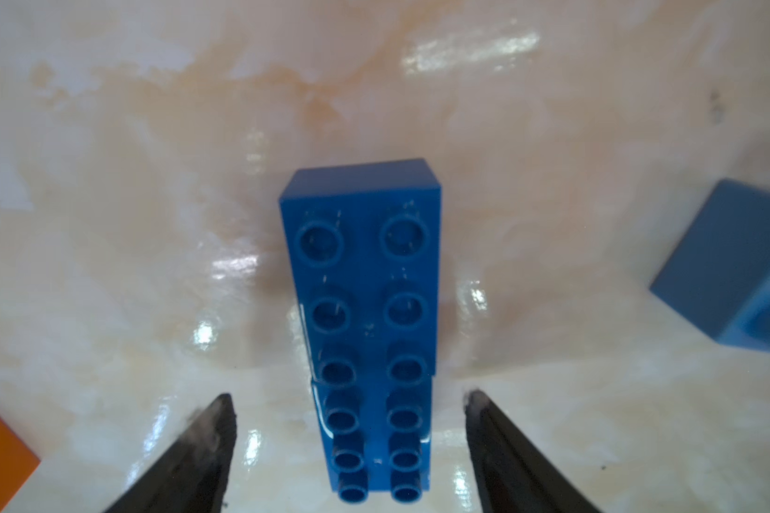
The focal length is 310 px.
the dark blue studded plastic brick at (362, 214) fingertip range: 0.063 m.
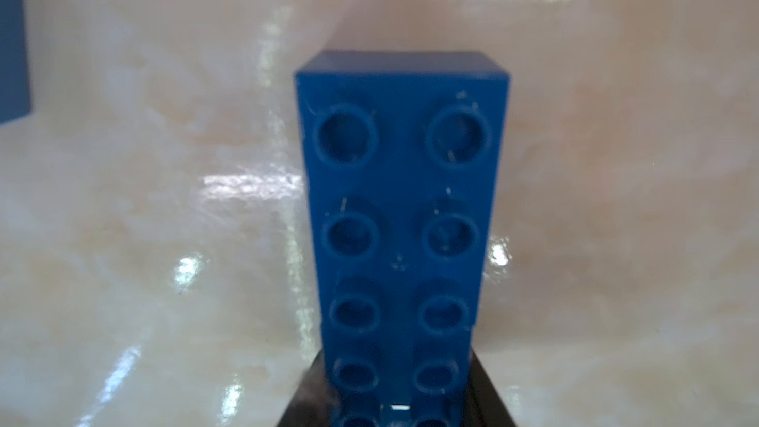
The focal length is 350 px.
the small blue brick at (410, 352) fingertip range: 0.028 m.
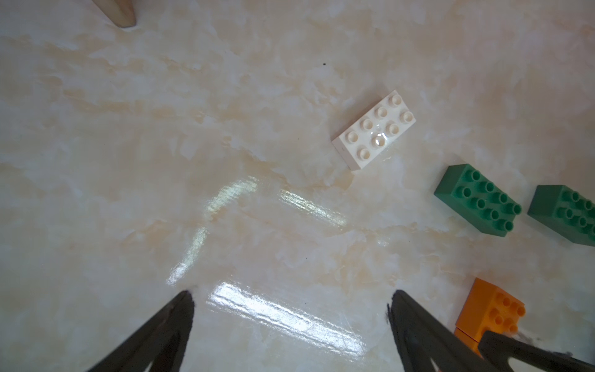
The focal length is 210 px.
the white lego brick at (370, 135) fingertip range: 0.131 m.
